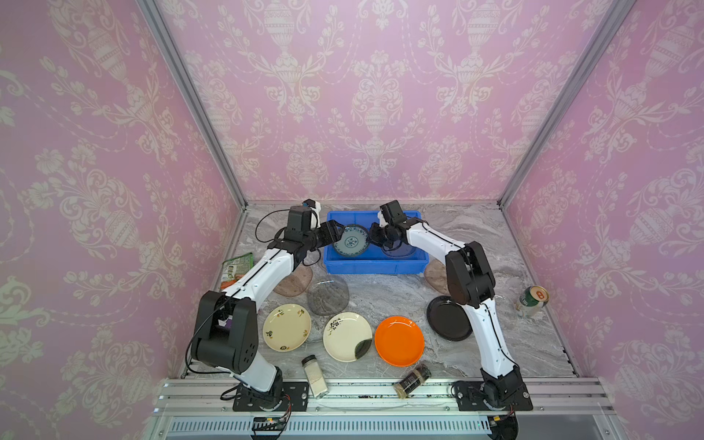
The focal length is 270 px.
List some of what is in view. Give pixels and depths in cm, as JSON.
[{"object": "grey translucent plate", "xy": [328, 294], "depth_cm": 95.6}, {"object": "cream flower plate", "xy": [289, 324], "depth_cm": 86.9}]
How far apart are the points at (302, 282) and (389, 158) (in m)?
0.588
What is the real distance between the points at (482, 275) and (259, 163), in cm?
92.6
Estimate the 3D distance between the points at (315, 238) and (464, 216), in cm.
72.1
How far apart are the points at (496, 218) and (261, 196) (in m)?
1.055
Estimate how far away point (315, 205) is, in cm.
82.8
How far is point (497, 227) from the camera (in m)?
1.147
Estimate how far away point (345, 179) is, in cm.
117.7
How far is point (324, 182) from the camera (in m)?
1.191
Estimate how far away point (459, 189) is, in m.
1.220
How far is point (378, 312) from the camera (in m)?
0.914
